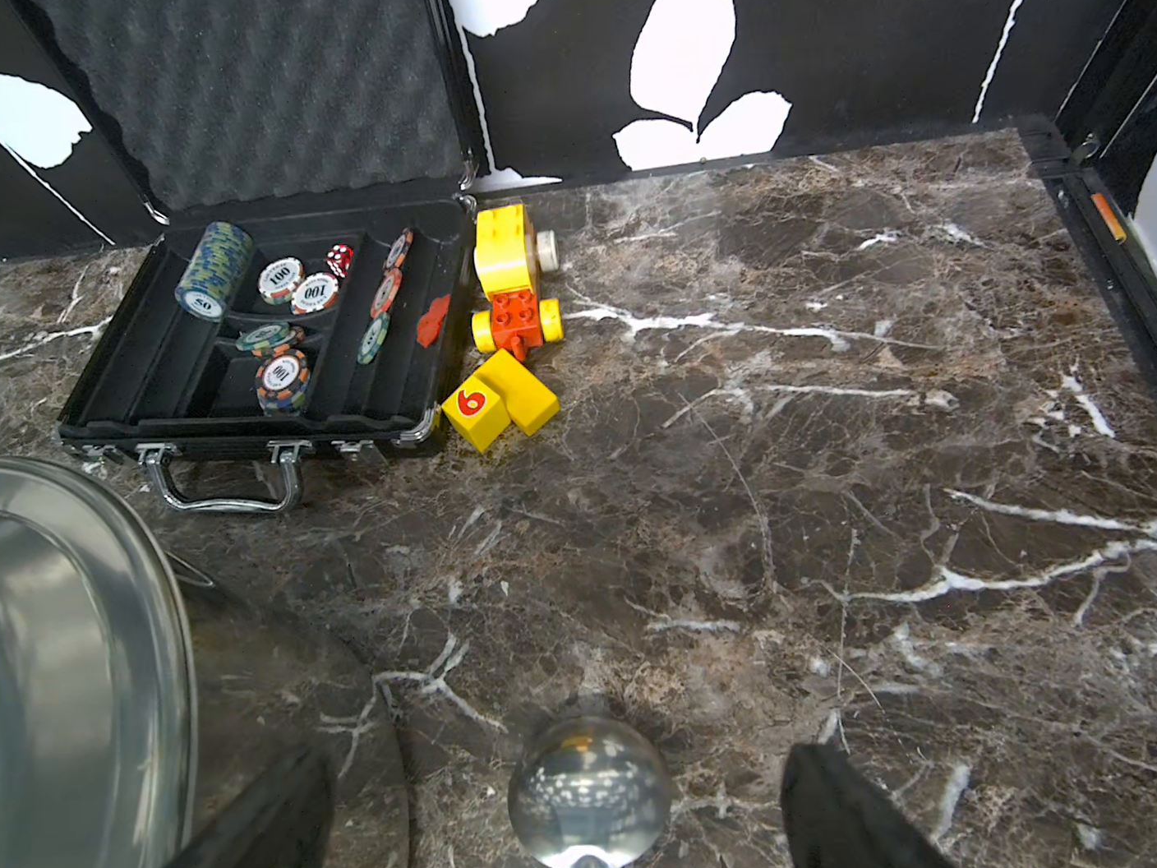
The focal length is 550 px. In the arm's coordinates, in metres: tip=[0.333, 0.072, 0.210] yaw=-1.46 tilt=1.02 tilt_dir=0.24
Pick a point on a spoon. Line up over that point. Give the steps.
Spoon: at (587, 787)
Going straight down, the gripper lands at: (632, 793)
Gap right in the image ≈ -0.020 m
Gap up in the image ≈ 0.002 m
Image right, in the arm's axes = (cos(yaw), sin(yaw)) = (cos(-1.46), sin(-1.46)) = (0.111, -0.994)
Image up, in the arm's axes = (-sin(yaw), cos(yaw)) = (0.994, 0.111)
Move = gap right * image right + gap up * image up = -0.020 * (0.111, -0.994) + 0.002 * (0.994, 0.111) = (0.000, 0.020) m
New position = tip + move = (0.333, 0.072) + (0.000, 0.020) = (0.333, 0.092) m
Length of the move = sqrt(0.000^2 + 0.020^2) = 0.02000 m
Lined up already (within 0.02 m)? 0.02000 >= 0.02, so no
